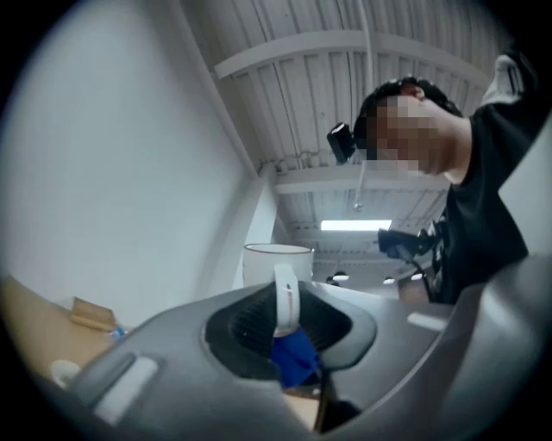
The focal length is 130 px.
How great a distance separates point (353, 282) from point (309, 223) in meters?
2.780

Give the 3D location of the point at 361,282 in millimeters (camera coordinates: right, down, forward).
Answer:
(2778, 2217, 3790)

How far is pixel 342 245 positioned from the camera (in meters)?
3.596

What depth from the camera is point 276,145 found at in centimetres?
171.6

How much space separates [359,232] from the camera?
297.4 cm

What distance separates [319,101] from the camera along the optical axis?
1163 mm

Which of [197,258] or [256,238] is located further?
[256,238]

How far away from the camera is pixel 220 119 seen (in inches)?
42.96

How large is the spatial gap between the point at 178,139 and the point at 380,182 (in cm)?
242.2

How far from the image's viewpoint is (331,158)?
69.62 inches

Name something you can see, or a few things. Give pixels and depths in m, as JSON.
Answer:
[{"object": "mug", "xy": [276, 262], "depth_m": 0.103}, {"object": "handle", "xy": [286, 298], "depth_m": 0.088}]

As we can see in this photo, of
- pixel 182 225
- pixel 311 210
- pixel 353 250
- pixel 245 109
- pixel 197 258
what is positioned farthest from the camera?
pixel 353 250

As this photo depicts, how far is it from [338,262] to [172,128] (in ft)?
16.841

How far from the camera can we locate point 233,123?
1.144 meters

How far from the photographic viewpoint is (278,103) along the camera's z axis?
124.3cm

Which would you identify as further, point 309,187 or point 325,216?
point 325,216

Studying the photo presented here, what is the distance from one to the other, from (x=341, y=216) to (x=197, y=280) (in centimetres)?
294.0

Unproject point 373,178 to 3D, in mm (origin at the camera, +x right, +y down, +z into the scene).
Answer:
(1355, -590, 1642)
